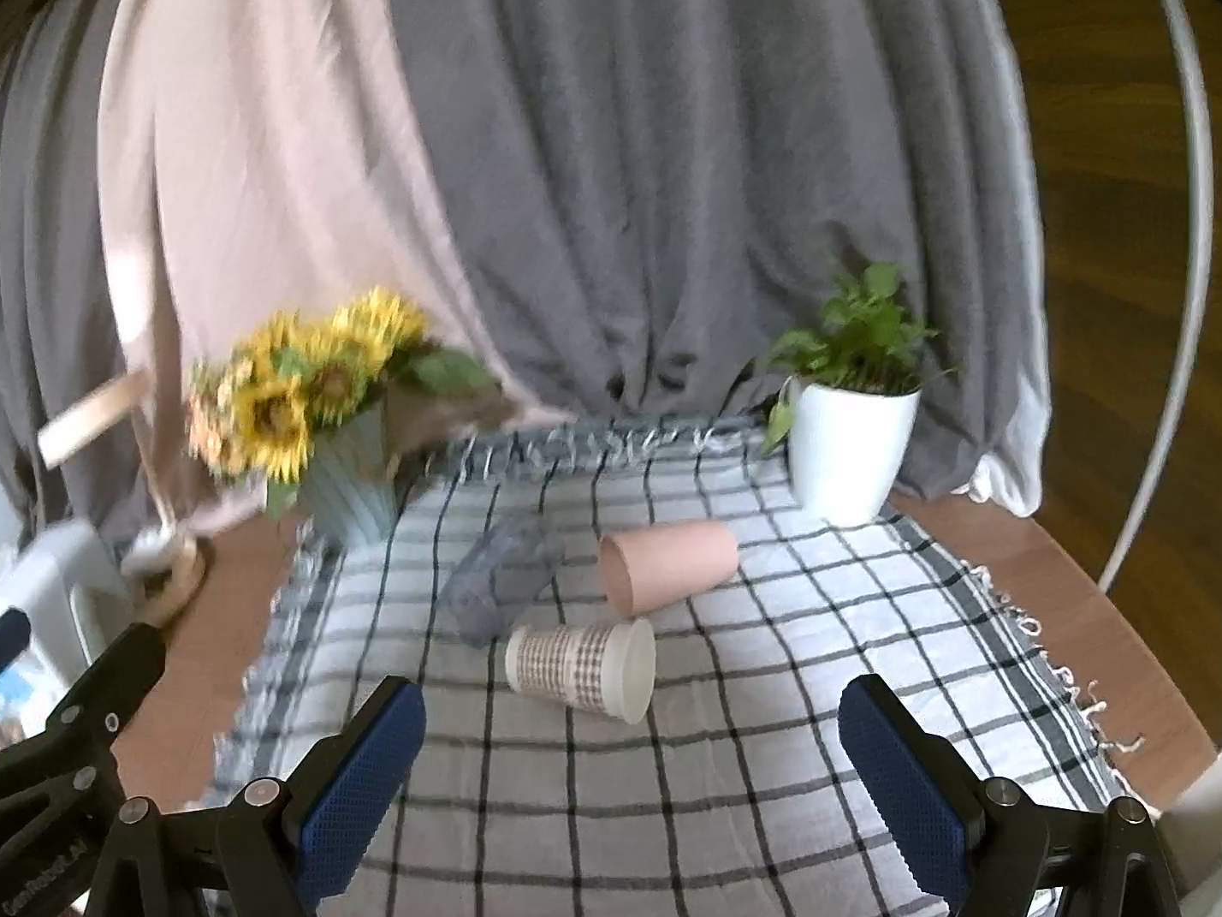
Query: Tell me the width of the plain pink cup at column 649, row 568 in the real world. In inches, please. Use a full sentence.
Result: Side to side, the width of the plain pink cup at column 649, row 568 is about 2.5 in.
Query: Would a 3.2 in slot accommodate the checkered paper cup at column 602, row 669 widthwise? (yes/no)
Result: Yes
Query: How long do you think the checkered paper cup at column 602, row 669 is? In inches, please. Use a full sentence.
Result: At its longest, the checkered paper cup at column 602, row 669 measures roughly 4.2 in.
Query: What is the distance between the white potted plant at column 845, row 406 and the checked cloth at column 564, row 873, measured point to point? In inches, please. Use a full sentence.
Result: In the real scene, the white potted plant at column 845, row 406 and the checked cloth at column 564, row 873 are separated by 17.7 in, point to point.
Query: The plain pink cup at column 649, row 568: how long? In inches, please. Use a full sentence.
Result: In the real world, the longest dimension of the plain pink cup at column 649, row 568 is about 4.9 in.
